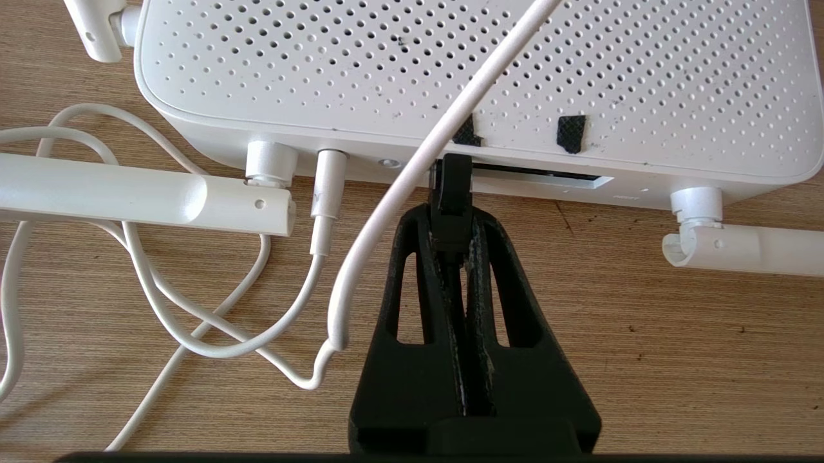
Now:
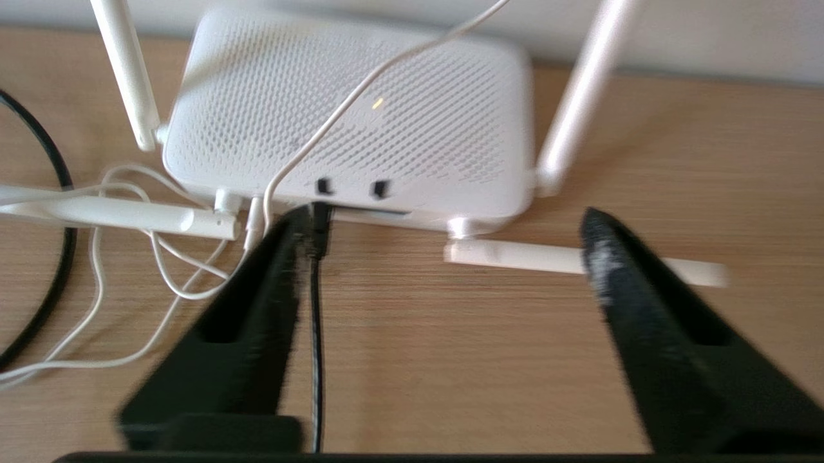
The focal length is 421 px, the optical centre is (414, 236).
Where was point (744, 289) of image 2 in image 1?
out of view
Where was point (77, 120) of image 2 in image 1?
out of view
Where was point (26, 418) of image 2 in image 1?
out of view
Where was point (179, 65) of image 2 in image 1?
out of view
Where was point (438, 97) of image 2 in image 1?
out of view
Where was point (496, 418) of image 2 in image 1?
out of view
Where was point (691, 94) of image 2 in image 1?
out of view
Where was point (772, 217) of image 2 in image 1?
out of view
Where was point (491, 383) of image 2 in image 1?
out of view
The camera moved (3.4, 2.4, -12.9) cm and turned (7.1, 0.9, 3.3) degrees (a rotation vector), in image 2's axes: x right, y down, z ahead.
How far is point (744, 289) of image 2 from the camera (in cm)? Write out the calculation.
Match in image 1: out of view, so can't triangulate
Estimated depth ≈ 28.0 cm
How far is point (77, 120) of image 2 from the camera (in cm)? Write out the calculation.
Match in image 1: out of view, so can't triangulate
Estimated depth ≈ 28.8 cm
